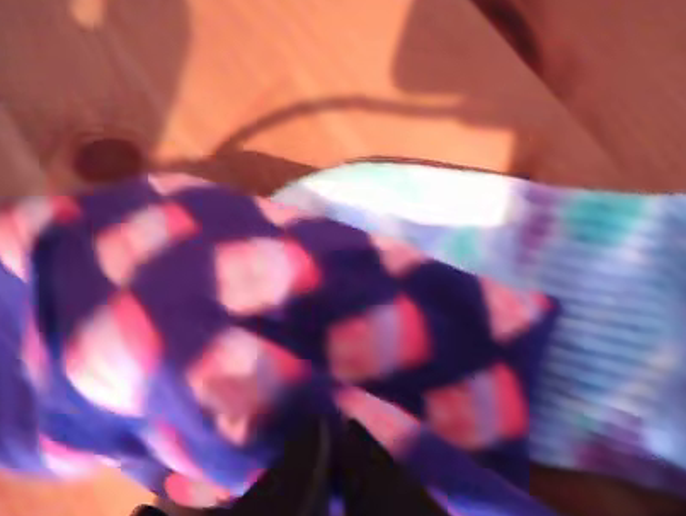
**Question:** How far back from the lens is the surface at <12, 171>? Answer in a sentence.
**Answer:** Looking through the camera, the surface at <12, 171> is about 272mm away.

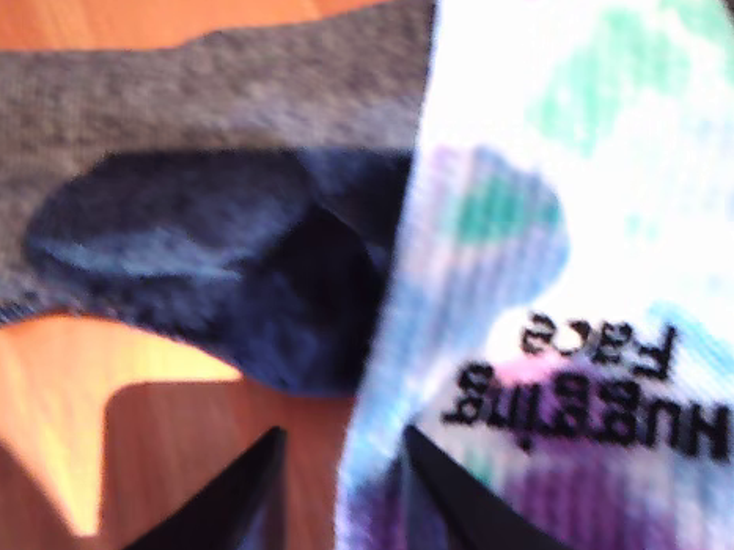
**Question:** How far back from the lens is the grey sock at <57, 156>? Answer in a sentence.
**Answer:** Looking through the camera, the grey sock at <57, 156> is about 143mm away.

